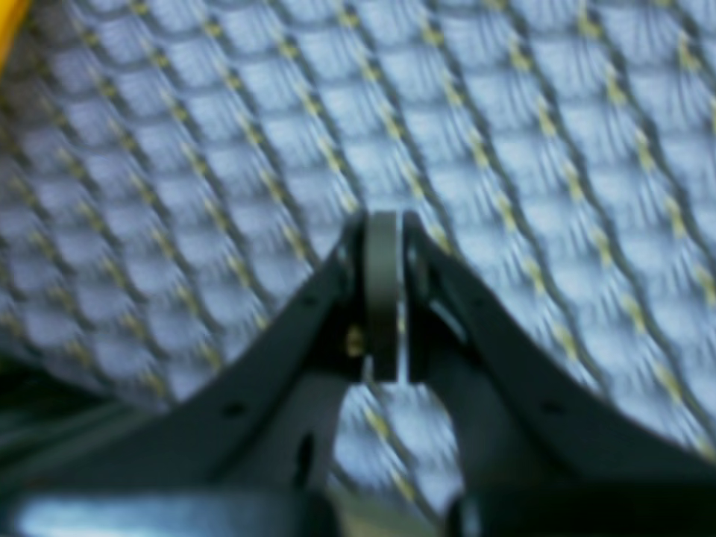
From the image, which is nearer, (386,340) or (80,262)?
(386,340)

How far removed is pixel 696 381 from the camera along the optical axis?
0.449ft

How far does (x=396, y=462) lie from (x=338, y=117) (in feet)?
0.468

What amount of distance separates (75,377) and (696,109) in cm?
28.2

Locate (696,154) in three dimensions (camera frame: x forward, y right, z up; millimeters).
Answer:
(139, 125, 42)

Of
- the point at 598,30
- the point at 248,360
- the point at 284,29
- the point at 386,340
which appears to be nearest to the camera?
the point at 248,360

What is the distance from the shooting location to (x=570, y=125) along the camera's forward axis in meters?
0.150

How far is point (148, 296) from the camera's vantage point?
19.2 centimetres

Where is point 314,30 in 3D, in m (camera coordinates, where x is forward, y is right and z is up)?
(0.174, -0.018, 0.100)

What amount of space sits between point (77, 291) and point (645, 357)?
0.795 feet

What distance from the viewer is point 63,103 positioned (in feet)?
0.669

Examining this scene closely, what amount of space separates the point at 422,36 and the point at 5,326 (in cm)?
23.0

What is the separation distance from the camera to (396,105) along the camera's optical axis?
165mm

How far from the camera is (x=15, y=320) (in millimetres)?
206

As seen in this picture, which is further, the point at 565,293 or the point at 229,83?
the point at 229,83

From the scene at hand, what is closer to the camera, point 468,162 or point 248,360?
point 248,360

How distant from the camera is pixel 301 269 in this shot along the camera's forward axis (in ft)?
0.572

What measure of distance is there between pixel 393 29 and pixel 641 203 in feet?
0.392

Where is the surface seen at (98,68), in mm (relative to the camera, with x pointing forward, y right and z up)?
(200, -118, 92)

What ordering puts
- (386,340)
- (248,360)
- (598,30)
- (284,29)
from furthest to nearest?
(284,29) > (598,30) > (386,340) > (248,360)

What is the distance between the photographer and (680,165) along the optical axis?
140mm

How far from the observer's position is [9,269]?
208mm
